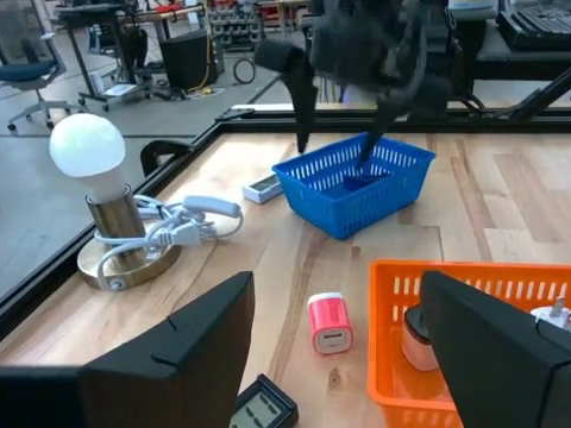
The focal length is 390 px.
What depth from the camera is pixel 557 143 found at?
0.545 m

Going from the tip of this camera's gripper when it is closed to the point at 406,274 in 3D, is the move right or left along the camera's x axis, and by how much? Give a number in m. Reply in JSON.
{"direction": "right", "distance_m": 0.069}

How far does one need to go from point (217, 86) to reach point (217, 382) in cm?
496.6

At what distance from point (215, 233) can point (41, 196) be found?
2770mm

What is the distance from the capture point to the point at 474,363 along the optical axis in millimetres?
77

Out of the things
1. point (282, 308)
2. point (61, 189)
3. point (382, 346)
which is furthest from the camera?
point (61, 189)

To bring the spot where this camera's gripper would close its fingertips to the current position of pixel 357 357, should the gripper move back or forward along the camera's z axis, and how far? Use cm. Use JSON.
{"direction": "forward", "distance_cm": 16.6}

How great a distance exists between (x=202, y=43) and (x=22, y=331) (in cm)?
463.9

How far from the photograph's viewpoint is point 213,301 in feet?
0.277

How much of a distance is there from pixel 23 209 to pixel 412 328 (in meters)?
2.901

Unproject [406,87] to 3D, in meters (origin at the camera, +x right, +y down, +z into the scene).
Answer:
(0.101, -0.106, 0.316)

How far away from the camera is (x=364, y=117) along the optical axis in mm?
686

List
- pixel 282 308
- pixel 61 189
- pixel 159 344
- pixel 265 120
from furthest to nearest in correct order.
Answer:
pixel 61 189, pixel 265 120, pixel 282 308, pixel 159 344

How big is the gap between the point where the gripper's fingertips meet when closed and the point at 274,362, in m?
0.193

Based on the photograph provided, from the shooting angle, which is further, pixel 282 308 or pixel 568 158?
pixel 568 158

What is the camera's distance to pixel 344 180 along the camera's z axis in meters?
0.489

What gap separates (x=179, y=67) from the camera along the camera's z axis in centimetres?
435.6

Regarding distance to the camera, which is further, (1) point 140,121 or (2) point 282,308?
(1) point 140,121

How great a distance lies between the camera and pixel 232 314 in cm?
8.4

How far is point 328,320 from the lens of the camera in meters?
0.269

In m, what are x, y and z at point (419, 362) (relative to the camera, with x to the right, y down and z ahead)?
(0.089, 0.099, 0.251)

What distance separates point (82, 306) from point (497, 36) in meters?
1.076

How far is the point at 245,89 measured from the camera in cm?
446.8

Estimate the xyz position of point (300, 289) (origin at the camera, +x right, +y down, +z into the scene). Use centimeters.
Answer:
(1.4, 6.7, 34.2)

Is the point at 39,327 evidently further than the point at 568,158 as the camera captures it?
No

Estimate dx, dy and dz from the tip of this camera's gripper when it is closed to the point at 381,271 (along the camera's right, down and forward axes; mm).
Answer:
(52, 21, 162)

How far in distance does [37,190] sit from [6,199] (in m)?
0.189
